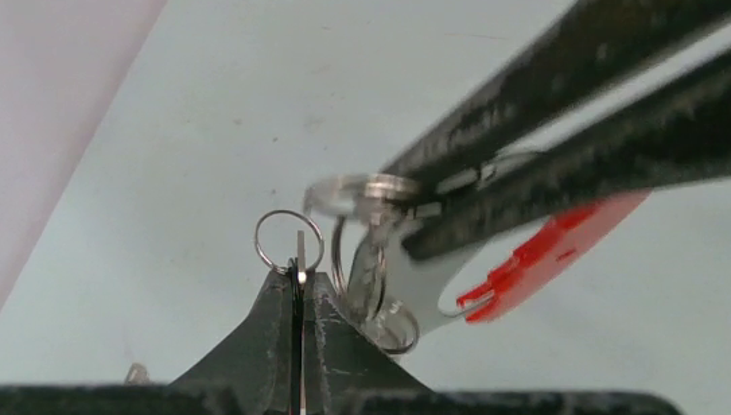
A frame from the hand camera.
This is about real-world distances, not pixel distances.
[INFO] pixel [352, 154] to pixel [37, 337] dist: 396 mm
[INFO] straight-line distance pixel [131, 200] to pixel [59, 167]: 123 mm
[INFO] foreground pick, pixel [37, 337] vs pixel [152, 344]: pixel [152, 344]
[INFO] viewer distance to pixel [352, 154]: 449 mm
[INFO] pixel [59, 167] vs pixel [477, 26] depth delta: 184 mm
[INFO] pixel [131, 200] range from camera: 559 mm
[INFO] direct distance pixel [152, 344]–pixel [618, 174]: 493 mm
